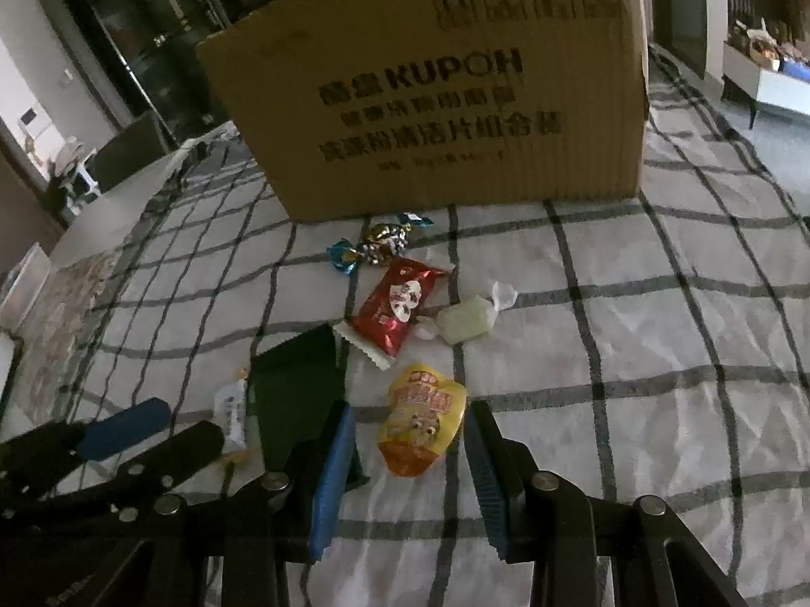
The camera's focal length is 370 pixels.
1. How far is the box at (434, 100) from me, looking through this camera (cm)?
16.0
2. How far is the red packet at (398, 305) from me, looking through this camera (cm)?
17.2
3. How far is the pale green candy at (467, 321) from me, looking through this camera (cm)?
16.6
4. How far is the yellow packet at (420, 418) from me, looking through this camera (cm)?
13.6
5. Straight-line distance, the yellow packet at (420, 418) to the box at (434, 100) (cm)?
14.4
